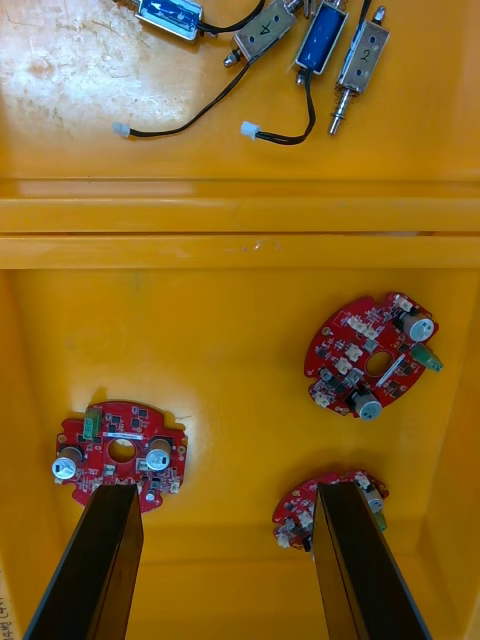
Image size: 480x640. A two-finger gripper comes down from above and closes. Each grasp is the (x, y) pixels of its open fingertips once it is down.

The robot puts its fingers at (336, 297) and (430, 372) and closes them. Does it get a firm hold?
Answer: Yes

